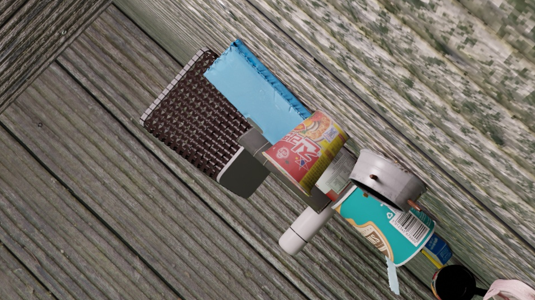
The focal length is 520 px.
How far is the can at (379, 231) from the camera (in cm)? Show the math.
Opposite edges: (351, 186), (422, 248)
Real span ~ 15.5 cm
Apparent span = sqrt((422 - 351)**2 + (248 - 186)**2) = 94 px
Distance = focal length * real span / apparent span = 520 * 15.5 / 94 = 85.7 cm
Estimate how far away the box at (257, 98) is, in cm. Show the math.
Opposite edges: (219, 55), (291, 130)
Real span ~ 17.3 cm
Apparent span = sqrt((291 - 219)**2 + (130 - 55)**2) = 104 px
Distance = focal length * real span / apparent span = 520 * 17.3 / 104 = 86.5 cm
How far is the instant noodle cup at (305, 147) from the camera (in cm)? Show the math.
Opposite edges: (335, 121), (284, 175)
Real span ~ 11.7 cm
Apparent span = sqrt((335 - 284)**2 + (175 - 121)**2) = 74 px
Distance = focal length * real span / apparent span = 520 * 11.7 / 74 = 82.2 cm
